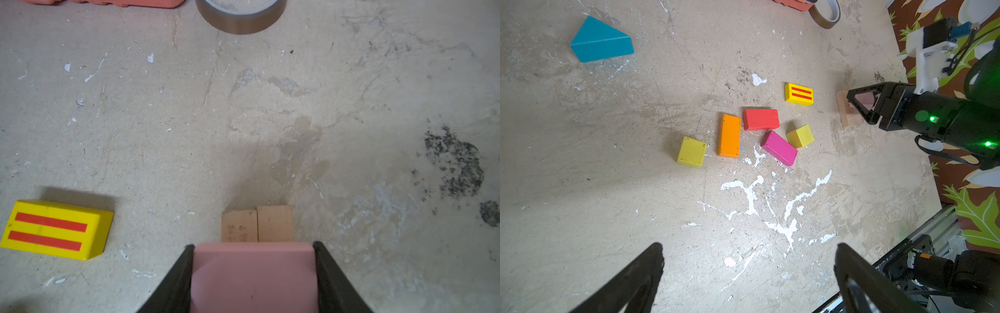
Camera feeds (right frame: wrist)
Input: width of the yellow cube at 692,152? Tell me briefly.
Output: Just about 3.0 cm.
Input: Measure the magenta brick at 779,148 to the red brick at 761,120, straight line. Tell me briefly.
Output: Around 5.2 cm.
